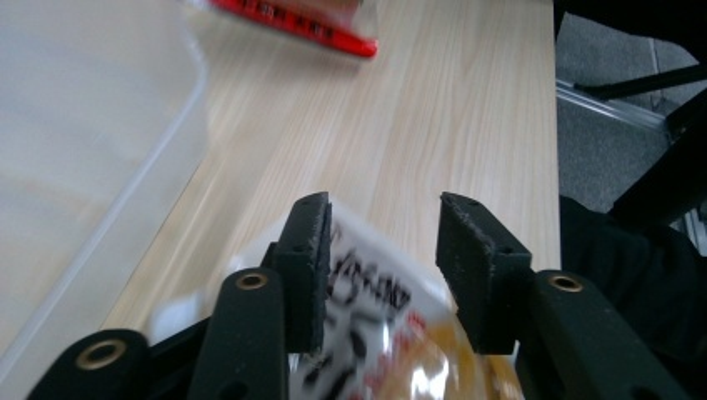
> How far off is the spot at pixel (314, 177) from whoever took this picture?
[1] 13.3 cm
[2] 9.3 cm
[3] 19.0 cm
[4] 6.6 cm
3
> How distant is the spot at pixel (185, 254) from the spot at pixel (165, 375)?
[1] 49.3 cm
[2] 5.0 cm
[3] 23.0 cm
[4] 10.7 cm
4
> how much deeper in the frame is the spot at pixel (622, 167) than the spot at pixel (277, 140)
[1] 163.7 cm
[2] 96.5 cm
2
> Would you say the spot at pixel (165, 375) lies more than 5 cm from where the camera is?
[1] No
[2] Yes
2
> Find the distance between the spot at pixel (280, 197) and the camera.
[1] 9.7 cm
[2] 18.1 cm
2
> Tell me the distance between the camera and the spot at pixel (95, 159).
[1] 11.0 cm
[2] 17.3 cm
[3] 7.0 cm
2
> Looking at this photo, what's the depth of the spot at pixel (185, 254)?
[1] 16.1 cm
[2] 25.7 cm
1
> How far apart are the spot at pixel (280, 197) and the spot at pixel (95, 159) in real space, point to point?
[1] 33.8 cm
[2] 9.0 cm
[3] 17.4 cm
2
